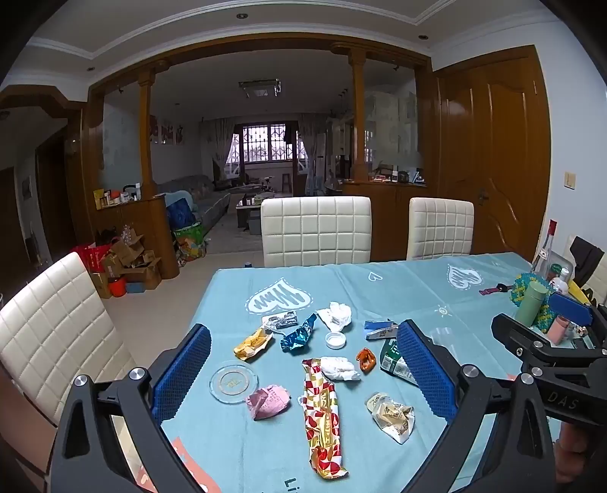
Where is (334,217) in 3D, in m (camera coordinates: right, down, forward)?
(0.106, -0.142, 0.814)

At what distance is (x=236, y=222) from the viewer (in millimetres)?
3959

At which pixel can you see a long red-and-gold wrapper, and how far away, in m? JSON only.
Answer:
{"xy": [323, 417], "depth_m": 0.274}

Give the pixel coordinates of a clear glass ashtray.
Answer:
(233, 381)

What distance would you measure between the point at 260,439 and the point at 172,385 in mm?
278

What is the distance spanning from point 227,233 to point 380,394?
342.7cm

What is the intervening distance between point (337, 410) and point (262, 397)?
107mm

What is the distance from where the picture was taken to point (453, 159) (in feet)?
5.440

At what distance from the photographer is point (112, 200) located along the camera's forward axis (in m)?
1.812

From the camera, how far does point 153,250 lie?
201.8 centimetres

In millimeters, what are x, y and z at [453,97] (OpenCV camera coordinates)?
(1352, -1451, 1400)

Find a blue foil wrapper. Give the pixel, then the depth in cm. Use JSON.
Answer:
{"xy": [299, 334], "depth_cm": 42.4}

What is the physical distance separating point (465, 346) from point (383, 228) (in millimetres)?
1905

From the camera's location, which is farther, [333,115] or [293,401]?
[333,115]

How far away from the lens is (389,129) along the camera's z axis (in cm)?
221.1

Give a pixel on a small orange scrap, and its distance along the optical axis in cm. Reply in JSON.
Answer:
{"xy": [365, 360], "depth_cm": 38.8}

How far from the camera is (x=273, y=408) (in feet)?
0.976

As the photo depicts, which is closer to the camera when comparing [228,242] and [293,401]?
[293,401]

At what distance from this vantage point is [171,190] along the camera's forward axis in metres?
3.507

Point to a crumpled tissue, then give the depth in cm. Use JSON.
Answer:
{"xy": [339, 368], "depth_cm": 35.5}

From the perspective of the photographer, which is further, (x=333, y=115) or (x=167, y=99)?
(x=333, y=115)

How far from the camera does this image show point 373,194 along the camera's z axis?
204.7 centimetres

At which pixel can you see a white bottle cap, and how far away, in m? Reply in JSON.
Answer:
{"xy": [336, 340], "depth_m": 0.444}
